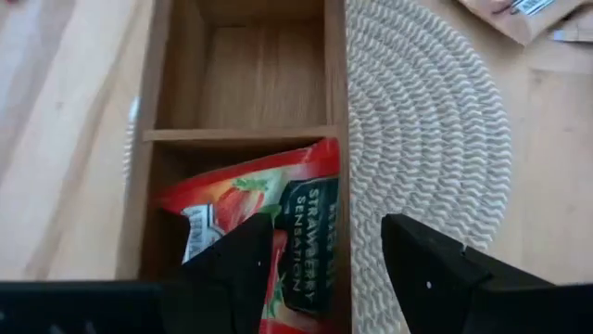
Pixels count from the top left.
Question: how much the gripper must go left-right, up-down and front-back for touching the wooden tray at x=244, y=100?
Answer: left by 0.038 metres, up by 0.034 metres and forward by 0.058 metres

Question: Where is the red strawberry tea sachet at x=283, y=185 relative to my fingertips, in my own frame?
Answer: left by 0.016 metres, up by 0.013 metres and forward by 0.000 metres

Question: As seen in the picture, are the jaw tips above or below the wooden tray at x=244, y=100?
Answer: below

